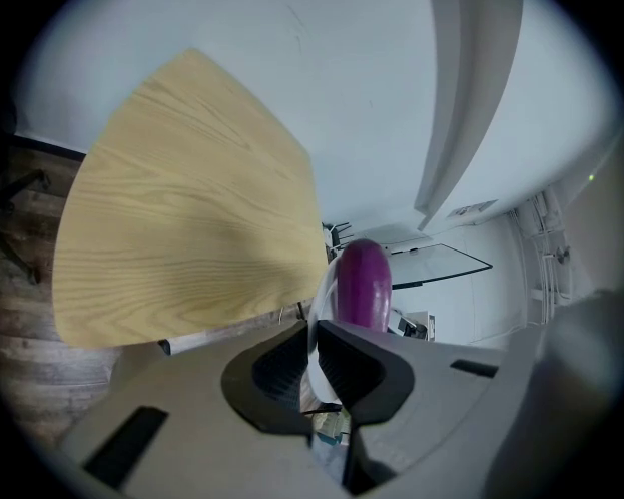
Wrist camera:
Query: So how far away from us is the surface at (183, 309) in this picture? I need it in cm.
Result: The surface at (183, 309) sits about 15 cm away.
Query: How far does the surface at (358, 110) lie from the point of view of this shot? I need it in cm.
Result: Depth: 44 cm.
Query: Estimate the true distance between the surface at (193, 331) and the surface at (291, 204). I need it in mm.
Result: 380 mm
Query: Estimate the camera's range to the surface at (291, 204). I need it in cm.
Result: It's about 43 cm away.
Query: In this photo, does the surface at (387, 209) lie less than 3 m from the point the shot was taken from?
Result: Yes.
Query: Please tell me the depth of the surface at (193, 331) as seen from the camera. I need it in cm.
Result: 15 cm or so.
